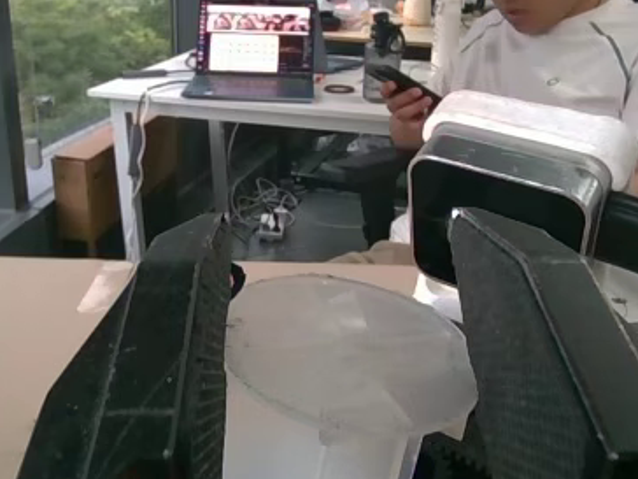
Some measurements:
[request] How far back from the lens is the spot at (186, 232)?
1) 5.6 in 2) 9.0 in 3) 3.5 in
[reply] 3
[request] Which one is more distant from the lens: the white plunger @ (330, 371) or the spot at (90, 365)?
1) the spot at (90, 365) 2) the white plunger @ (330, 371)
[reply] 2
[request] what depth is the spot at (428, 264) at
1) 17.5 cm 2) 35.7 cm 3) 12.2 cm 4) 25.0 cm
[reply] 1
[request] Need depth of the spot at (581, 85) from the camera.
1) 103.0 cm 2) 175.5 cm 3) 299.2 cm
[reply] 1
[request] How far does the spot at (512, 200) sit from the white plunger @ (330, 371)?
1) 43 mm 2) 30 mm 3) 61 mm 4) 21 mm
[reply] 3
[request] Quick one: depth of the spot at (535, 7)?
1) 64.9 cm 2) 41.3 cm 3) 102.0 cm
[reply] 3
